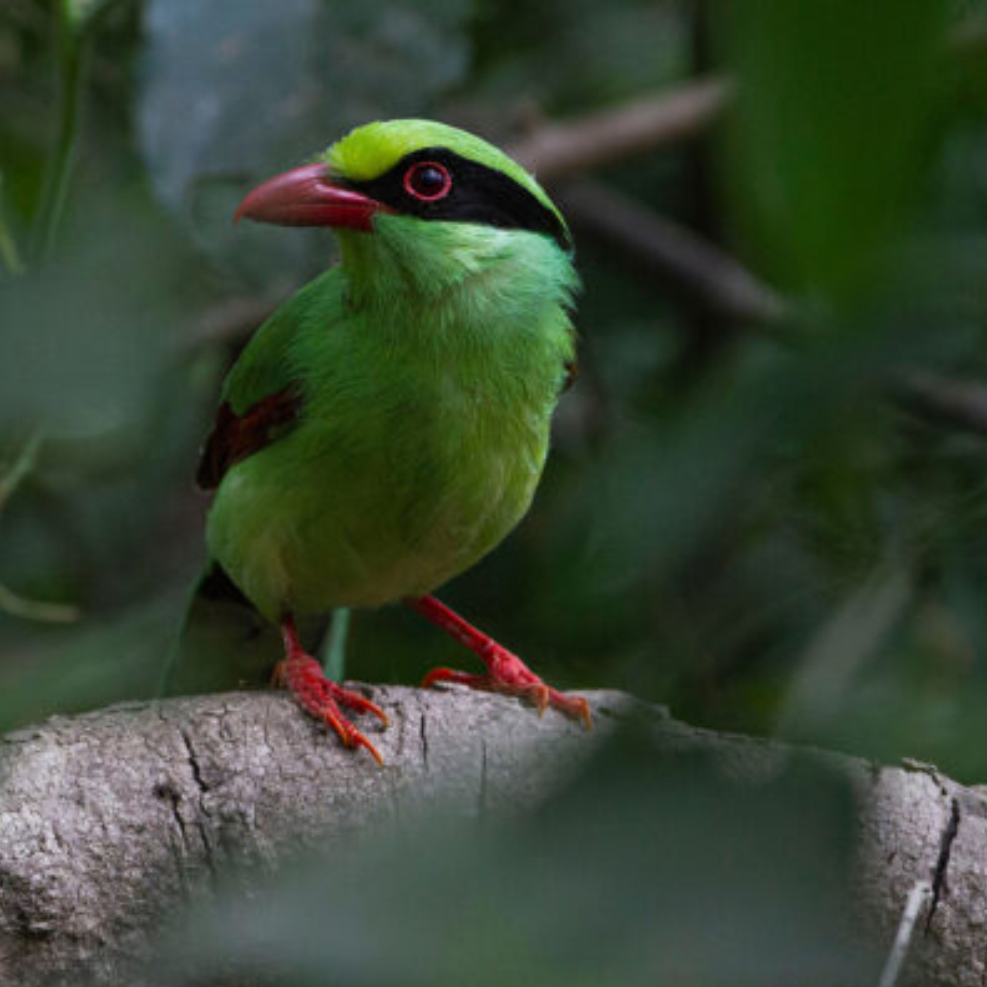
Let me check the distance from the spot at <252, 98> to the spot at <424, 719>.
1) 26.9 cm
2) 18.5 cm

2

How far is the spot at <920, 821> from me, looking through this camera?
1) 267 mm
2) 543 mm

2

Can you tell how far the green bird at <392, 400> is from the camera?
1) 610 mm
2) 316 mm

1

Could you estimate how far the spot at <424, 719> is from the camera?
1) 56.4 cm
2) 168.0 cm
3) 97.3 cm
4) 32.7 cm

1

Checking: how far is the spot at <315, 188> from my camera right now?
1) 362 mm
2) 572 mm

2

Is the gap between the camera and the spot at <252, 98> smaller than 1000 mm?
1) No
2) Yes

2

